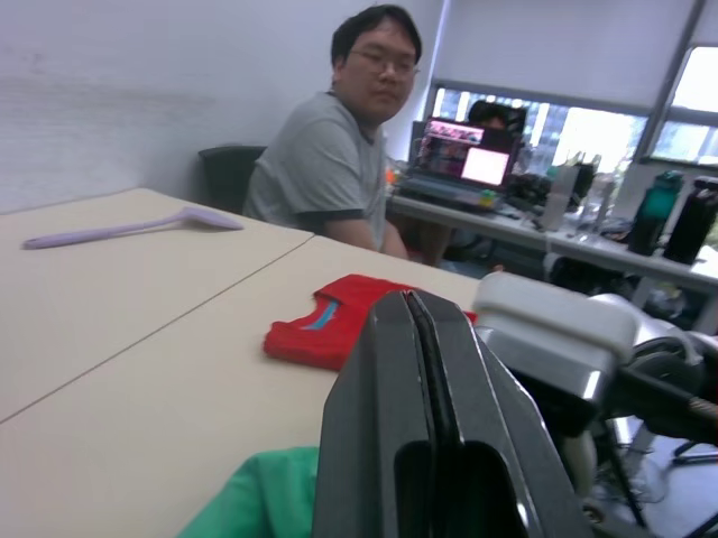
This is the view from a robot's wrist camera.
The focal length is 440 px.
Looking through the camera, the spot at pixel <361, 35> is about 932 millimetres away.
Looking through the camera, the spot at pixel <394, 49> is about 924 millimetres away.
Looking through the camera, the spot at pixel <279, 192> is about 1016 millimetres away.
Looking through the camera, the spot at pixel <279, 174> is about 1007 millimetres away.
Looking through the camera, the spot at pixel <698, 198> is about 1035 millimetres away.
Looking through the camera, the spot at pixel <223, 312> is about 463 millimetres away.
